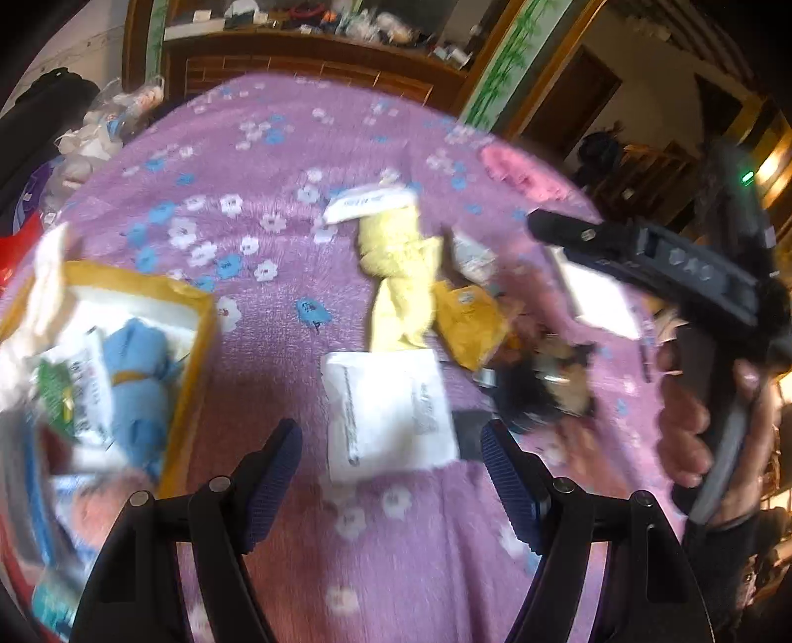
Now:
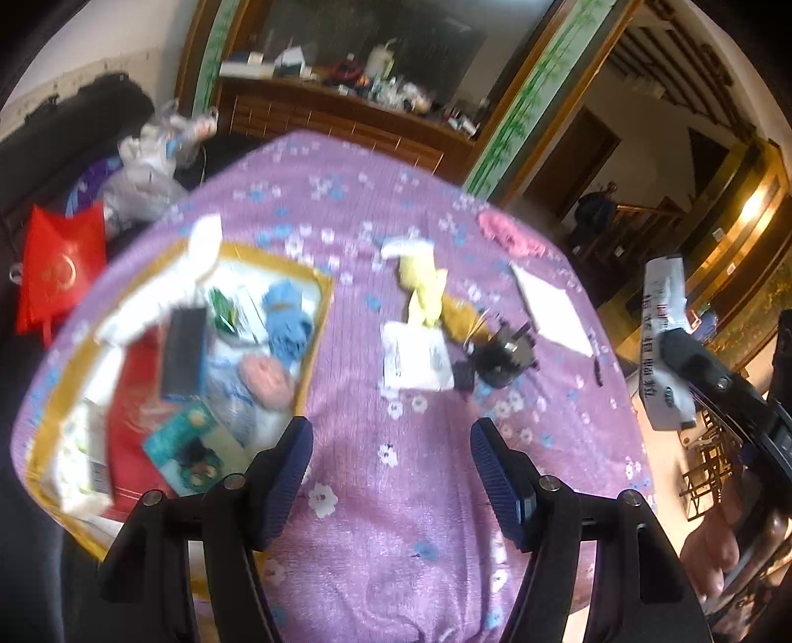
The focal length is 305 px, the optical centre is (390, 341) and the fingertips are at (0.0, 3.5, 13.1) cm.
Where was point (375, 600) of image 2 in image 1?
out of view
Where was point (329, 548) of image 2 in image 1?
out of view
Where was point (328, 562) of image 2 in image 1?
out of view
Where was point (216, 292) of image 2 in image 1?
[44, 368]
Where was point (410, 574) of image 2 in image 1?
out of view
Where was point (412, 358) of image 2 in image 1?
[379, 418]
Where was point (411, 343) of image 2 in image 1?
[377, 387]
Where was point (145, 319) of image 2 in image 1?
out of view
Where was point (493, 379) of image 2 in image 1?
[524, 425]
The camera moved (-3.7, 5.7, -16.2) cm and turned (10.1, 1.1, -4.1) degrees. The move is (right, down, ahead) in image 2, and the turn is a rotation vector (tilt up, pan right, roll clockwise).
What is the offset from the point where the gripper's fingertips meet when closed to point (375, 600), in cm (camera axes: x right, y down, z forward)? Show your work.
Same point in image 1: out of view, so can't triangulate
Depth by eye ~ 16.5 cm
Right of the camera ~ -1.1 cm
Down from the camera ~ 19.3 cm
From the fingertips = (right, down, depth) - fingertips = (-1.1, 19.3, 16.5) - (0.0, 3.5, 13.1) = (-1.1, 15.8, 3.4) cm
Between the fingers? no
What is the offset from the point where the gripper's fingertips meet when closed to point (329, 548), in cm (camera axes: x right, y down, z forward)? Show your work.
Same point in image 1: out of view, so can't triangulate
Depth by eye ~ 18.2 cm
Right of the camera ~ -4.5 cm
Down from the camera ~ 15.2 cm
From the fingertips = (right, down, depth) - fingertips = (-4.5, 15.2, 18.2) - (0.0, 3.5, 13.1) = (-4.5, 11.7, 5.1) cm
Between the fingers? no
